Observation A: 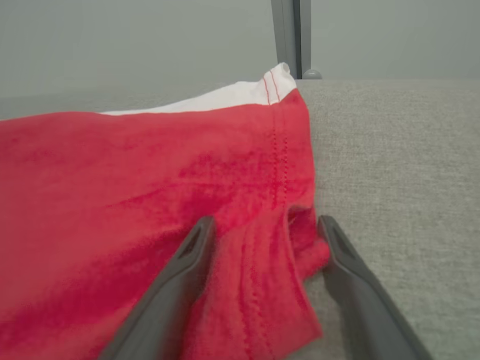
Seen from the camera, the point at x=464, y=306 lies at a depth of 0.067 metres.
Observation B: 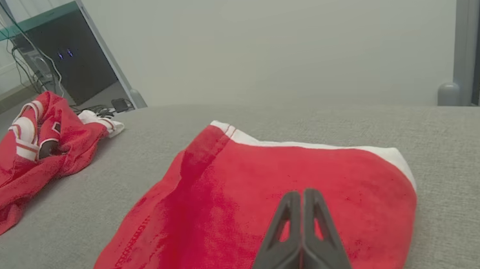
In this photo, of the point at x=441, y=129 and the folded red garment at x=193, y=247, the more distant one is the point at x=441, y=129.
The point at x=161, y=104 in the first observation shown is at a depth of 0.224 metres.
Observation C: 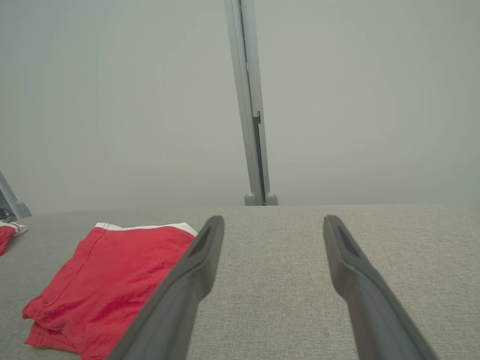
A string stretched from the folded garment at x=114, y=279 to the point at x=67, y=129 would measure 0.793 metres.
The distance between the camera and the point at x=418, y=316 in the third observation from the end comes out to 0.068 metres.
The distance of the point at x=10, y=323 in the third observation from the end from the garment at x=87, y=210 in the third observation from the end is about 0.046 metres.
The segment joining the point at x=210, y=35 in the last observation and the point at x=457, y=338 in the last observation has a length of 0.773 metres.
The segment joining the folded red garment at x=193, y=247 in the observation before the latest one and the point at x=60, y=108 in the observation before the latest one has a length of 0.385 metres.
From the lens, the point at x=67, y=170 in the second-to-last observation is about 0.419 metres away.
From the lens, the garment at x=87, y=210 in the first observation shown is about 0.112 metres away.
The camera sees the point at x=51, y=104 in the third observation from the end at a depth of 0.284 metres.
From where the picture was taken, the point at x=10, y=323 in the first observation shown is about 0.083 metres away.
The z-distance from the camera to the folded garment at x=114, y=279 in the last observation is 0.293 metres.
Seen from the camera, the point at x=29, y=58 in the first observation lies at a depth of 0.729 metres.
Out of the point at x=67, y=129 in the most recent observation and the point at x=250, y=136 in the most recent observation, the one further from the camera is the point at x=67, y=129 in the most recent observation.
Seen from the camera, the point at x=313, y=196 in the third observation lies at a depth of 0.801 metres.
